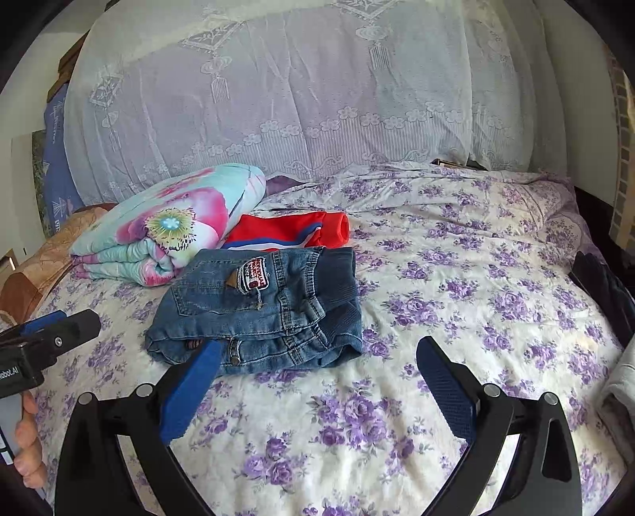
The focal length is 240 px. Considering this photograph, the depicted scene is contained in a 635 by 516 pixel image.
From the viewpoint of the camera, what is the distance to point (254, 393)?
0.676ft

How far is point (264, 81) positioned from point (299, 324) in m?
0.641

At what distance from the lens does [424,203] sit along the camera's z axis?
1.624 feet

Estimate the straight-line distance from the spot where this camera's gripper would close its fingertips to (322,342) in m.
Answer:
0.093

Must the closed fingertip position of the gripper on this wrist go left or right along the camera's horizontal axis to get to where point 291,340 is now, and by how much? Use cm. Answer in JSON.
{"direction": "left", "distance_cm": 2.6}

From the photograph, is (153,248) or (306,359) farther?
(153,248)

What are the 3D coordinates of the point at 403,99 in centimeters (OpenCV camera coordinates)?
(20.8, -42.1, 46.9)

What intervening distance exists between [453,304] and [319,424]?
22.8 cm

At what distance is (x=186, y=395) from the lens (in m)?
0.072

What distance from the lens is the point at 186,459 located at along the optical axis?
140 millimetres

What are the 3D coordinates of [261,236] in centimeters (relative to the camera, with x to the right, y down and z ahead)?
(-10.7, -6.4, 44.7)

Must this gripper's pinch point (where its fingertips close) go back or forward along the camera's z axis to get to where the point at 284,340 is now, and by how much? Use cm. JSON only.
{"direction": "forward", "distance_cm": 9.1}

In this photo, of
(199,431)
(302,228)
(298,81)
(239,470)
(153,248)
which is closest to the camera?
(239,470)

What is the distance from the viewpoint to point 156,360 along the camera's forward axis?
8.74 inches

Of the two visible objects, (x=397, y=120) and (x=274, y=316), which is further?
(x=397, y=120)

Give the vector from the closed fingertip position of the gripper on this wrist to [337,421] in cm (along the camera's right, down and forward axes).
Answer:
(1.4, 9.1, 5.0)

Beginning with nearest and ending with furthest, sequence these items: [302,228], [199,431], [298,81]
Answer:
[199,431]
[302,228]
[298,81]

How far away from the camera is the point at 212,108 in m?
0.537

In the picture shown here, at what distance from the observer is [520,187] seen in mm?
467

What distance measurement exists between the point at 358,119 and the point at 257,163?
0.311 m

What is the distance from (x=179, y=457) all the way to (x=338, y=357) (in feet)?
0.618

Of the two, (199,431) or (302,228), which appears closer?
(199,431)

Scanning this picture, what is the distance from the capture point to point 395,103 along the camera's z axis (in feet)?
1.574

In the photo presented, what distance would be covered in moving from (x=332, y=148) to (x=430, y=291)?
1.523 feet

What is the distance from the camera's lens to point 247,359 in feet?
0.700

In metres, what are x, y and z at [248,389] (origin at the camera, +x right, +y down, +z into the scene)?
(-0.068, 0.115, 0.209)

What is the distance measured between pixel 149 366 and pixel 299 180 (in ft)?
1.959
